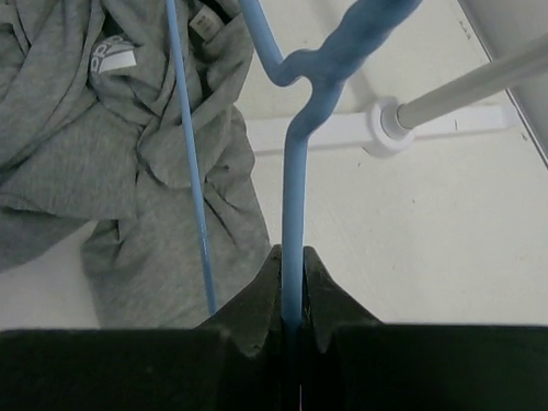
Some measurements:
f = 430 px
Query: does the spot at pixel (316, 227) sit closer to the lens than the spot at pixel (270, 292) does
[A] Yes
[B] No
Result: B
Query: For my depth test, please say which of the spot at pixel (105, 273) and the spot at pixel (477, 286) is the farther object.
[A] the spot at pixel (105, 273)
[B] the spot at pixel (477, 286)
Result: B
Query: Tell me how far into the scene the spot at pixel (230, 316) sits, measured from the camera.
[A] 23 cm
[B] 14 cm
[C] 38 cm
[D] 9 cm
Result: D
